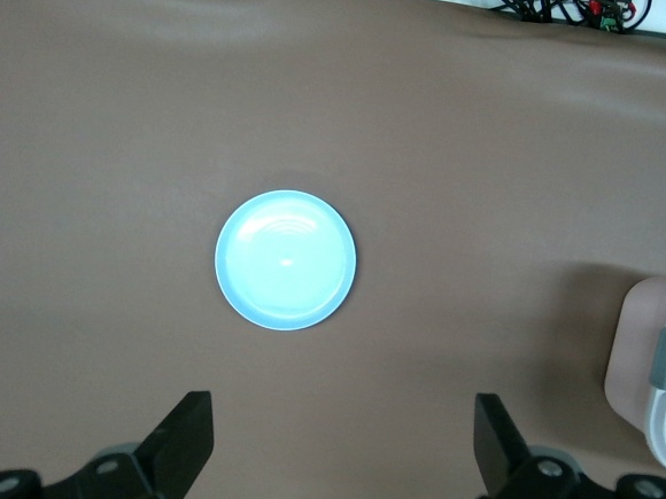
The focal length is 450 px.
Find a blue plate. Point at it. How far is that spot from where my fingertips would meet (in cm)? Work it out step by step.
Where the fingertips would meet: pixel (343, 418), depth ≈ 16.4 cm
Blue plate: pixel (287, 259), depth ≈ 59.9 cm
Forward = object depth - fingertip depth = 59.9 - 16.4 = 43.5 cm
Right of the fingertips ≈ -10.2 cm
Down from the fingertips ≈ -5.0 cm
Total distance = sqrt(forward^2 + right^2 + down^2) = sqrt(43.5^2 + (-10.2)^2 + (-5.0)^2) = 45.0 cm
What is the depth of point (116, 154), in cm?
60.2
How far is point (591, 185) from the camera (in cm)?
61.4
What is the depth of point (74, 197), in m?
0.600
